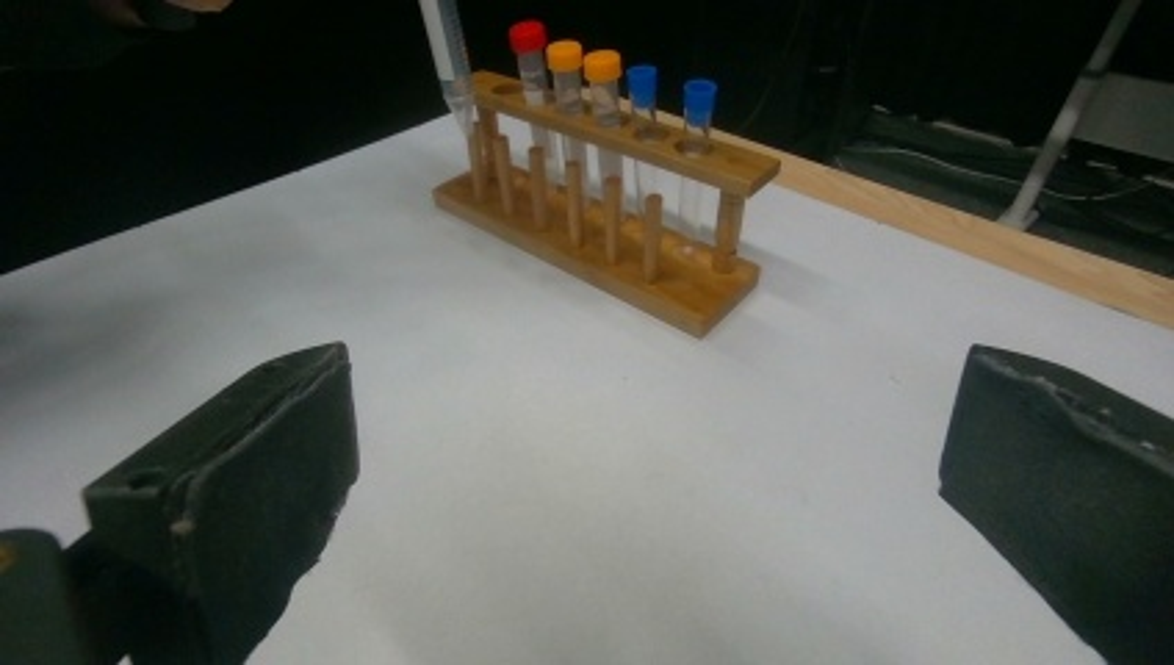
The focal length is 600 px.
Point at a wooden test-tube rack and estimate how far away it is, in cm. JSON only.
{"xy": [613, 245], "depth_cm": 36.8}
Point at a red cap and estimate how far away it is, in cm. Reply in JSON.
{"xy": [527, 34], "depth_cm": 35.9}
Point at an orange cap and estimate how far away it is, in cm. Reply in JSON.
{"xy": [602, 62], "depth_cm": 33.6}
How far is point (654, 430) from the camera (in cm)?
29.8
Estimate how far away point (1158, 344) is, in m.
0.335
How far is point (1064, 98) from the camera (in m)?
1.728
